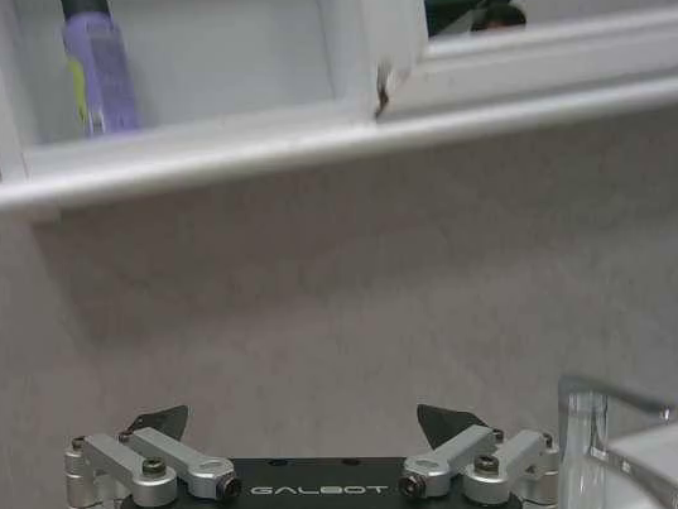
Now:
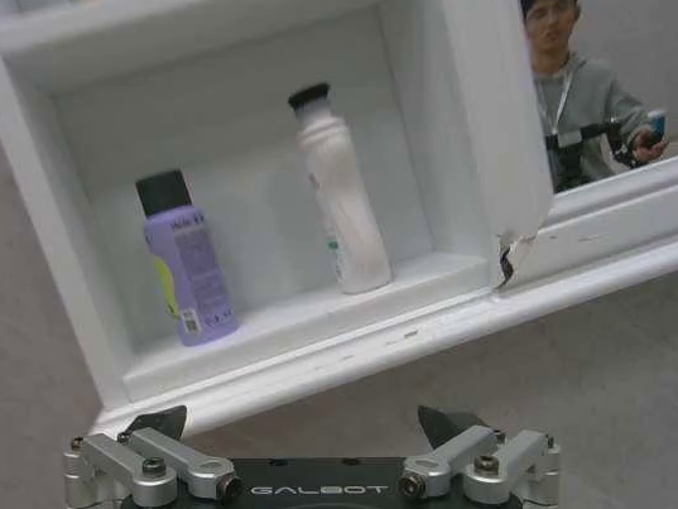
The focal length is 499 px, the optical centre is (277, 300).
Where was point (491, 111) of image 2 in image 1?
out of view
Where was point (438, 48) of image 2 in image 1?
out of view
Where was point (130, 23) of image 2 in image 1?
out of view
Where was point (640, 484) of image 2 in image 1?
[517, 377]
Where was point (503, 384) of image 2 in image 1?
[396, 261]
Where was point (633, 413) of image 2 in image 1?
[513, 307]
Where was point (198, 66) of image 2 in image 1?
out of view
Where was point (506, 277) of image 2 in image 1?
[382, 105]
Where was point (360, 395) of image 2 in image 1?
[262, 252]
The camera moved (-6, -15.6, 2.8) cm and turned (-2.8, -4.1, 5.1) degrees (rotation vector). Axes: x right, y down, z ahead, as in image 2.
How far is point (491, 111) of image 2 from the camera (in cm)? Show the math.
Match in image 1: out of view, so can't triangulate
Depth by eye ≈ 30.8 cm
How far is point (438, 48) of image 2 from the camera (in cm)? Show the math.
Match in image 1: out of view, so can't triangulate
Depth by eye ≈ 32.3 cm
